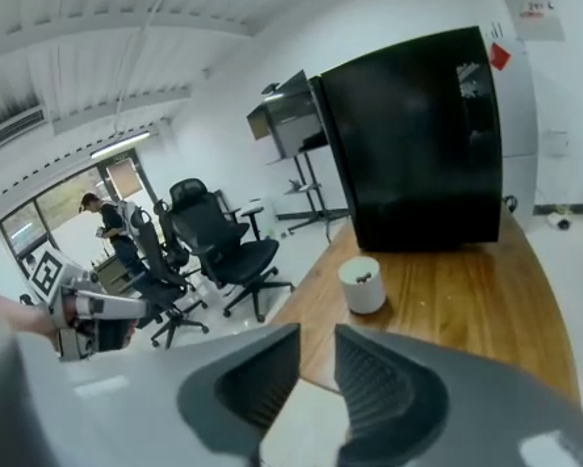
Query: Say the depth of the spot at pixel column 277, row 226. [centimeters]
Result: About 318.4cm.
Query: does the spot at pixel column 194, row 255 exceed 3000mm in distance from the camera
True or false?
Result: False.
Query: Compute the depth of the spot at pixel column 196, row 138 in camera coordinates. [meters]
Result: About 3.657m.
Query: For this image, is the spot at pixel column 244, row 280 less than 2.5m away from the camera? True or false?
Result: True.
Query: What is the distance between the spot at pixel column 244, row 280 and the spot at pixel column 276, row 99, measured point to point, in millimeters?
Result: About 1779mm.
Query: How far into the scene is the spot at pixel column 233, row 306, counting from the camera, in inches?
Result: About 70.8in.
